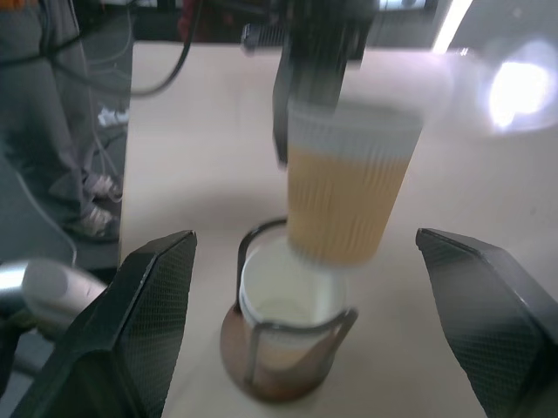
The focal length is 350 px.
The range from the camera to pixel (510, 275) is 0.068 metres.
In this image, the depth of pixel (132, 178) is roughly 0.418 metres.
The depth of pixel (49, 282) minus the depth of pixel (119, 286) comes out to 0.381 metres.
Pixel (500, 278) appears at a camera distance of 0.068 metres.
